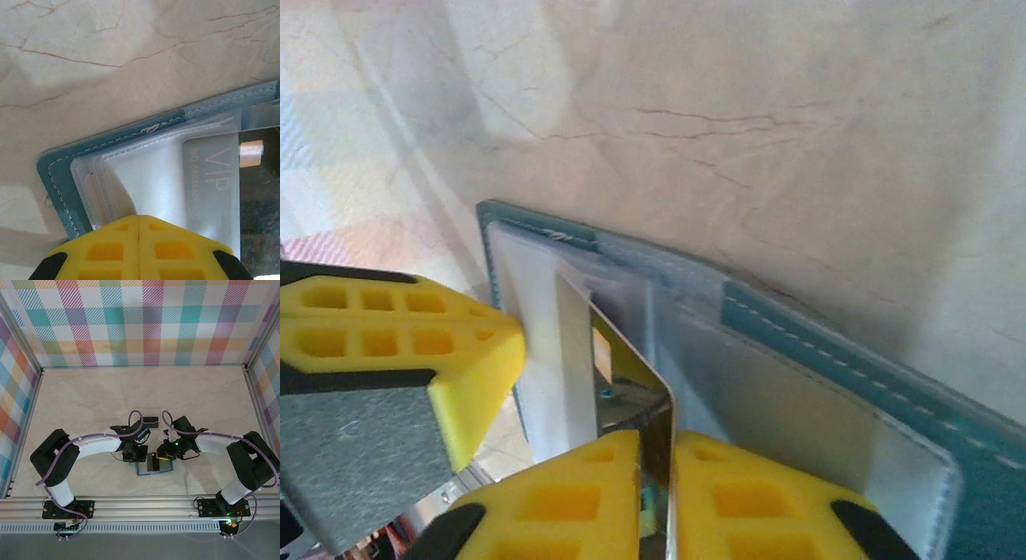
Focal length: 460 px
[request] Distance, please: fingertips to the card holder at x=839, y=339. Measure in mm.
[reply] 43
